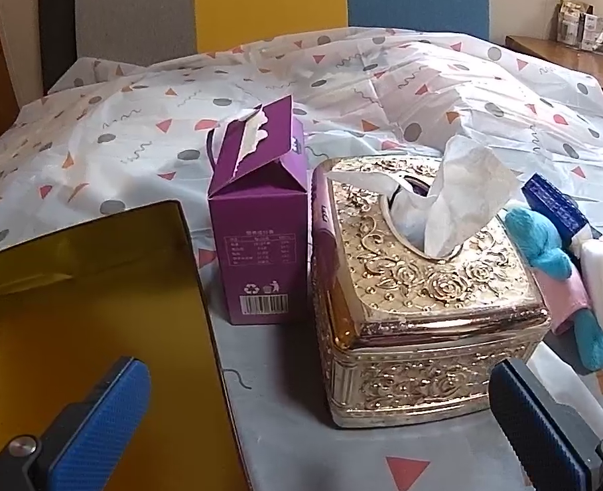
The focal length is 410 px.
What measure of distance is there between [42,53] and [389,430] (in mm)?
1355

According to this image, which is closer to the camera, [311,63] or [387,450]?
[387,450]

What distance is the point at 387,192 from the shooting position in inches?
9.92

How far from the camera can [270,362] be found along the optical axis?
280mm

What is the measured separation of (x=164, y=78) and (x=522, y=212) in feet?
2.290

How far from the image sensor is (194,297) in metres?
0.325

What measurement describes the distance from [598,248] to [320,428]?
224 mm

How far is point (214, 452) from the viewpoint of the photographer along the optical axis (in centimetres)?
22.4

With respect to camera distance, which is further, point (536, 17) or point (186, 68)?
point (536, 17)

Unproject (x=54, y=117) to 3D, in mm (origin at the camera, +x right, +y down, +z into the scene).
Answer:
(-549, -279, 751)

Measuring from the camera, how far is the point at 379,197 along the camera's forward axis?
24.9 centimetres

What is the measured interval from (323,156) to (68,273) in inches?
12.40

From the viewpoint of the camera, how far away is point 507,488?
19.2 cm

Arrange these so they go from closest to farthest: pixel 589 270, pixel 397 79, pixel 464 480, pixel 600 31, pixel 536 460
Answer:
pixel 536 460, pixel 464 480, pixel 589 270, pixel 397 79, pixel 600 31

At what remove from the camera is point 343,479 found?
0.695ft

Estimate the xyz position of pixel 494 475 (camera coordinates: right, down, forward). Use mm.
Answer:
(116, 141, 200)

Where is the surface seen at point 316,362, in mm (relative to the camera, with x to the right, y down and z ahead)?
(10, 82, 278)

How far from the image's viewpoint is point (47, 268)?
13.42 inches

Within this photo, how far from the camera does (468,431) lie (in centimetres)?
22.7

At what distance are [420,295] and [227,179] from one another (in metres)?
0.124

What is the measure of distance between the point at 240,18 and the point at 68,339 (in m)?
0.863

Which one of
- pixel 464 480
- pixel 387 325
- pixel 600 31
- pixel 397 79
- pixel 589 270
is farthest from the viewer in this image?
pixel 600 31
